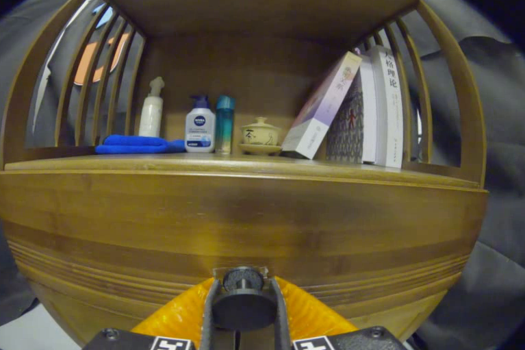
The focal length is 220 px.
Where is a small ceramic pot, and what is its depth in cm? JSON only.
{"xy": [258, 133], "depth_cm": 38.4}
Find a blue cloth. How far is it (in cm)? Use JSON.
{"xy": [121, 144], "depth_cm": 31.0}
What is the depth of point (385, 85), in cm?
26.9
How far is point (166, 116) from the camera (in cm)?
44.0
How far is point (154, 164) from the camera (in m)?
0.13
